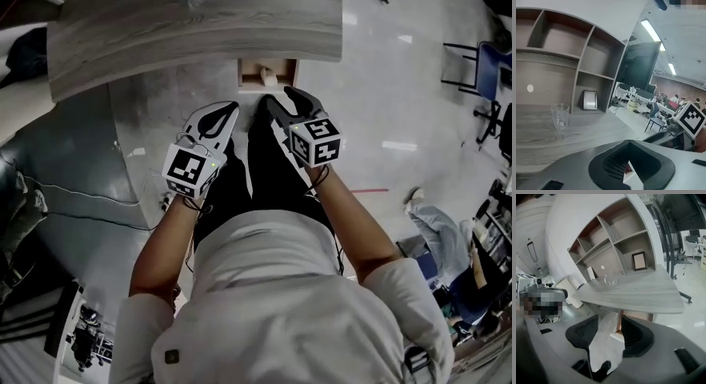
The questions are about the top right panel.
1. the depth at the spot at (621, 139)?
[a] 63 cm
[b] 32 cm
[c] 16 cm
b
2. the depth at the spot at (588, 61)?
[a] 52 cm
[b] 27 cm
a
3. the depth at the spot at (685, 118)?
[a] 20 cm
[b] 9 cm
b
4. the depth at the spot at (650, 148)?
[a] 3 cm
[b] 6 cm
b
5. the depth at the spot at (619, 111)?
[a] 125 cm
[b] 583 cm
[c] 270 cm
c
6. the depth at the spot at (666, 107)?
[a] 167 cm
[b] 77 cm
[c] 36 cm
a
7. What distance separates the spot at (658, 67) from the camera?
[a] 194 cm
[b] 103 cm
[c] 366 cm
c
